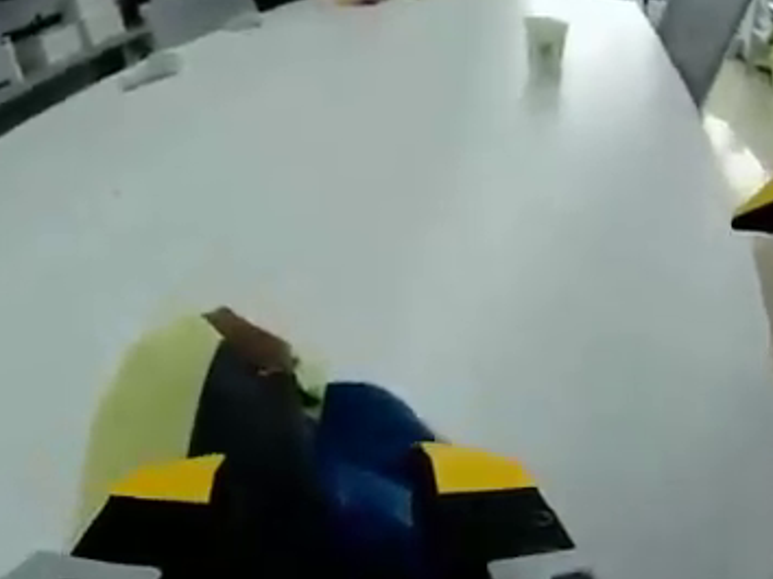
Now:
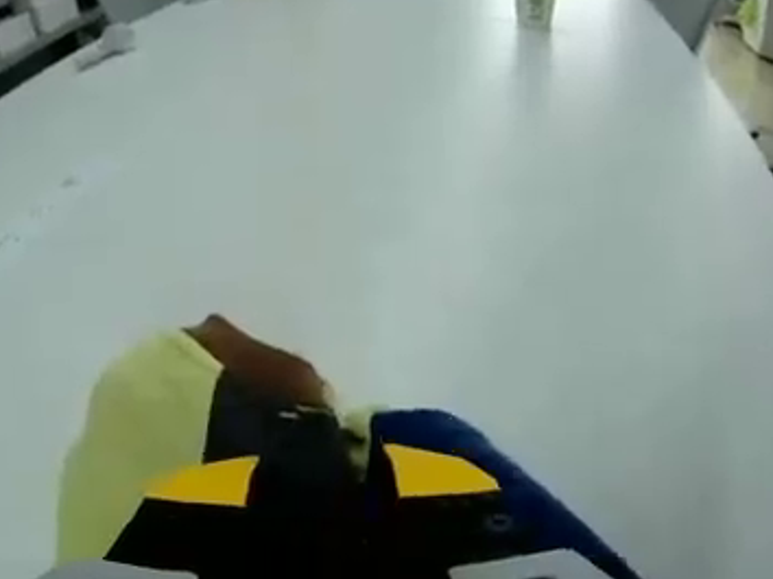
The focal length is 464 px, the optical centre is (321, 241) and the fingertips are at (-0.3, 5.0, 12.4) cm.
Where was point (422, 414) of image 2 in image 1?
[361, 386]
